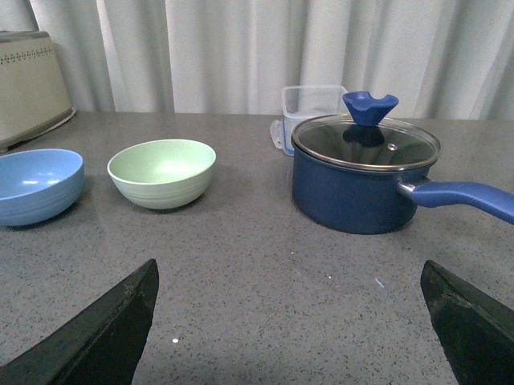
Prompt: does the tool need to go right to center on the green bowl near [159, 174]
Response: no

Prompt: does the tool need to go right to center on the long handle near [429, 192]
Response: yes

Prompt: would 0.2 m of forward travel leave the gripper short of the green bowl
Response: yes

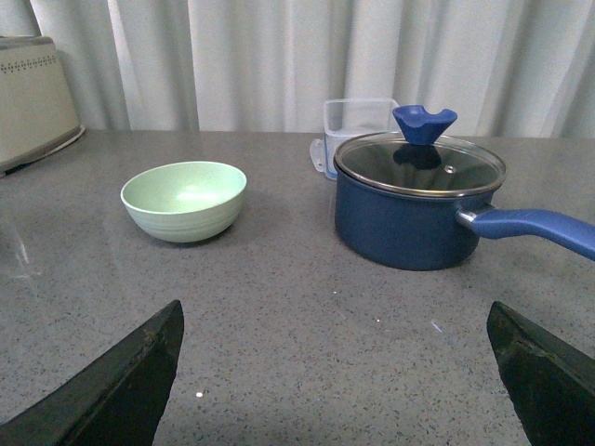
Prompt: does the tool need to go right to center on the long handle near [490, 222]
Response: yes

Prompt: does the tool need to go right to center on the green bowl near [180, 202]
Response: no

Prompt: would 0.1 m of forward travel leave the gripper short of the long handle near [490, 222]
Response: yes

